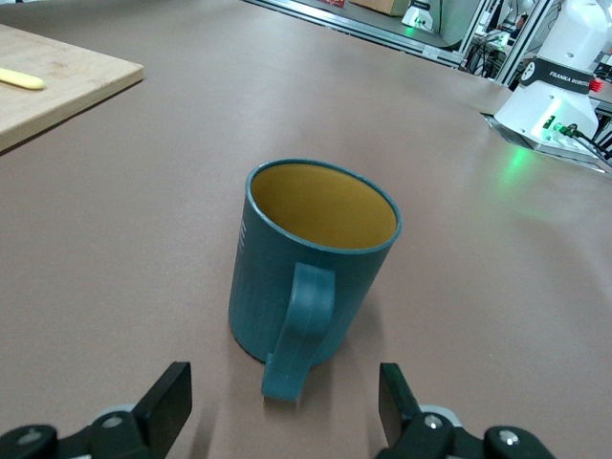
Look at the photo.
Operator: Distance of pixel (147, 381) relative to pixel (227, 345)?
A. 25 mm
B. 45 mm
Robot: B
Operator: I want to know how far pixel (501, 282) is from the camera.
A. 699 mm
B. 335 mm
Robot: B
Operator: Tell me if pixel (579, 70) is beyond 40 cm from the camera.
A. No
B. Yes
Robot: B
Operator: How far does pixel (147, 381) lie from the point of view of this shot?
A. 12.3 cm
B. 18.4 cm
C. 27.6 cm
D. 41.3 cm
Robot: B
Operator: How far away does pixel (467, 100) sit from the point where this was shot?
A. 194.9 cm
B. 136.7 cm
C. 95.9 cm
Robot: C
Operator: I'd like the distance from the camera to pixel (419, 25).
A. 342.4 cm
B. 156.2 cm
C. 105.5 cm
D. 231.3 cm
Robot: D
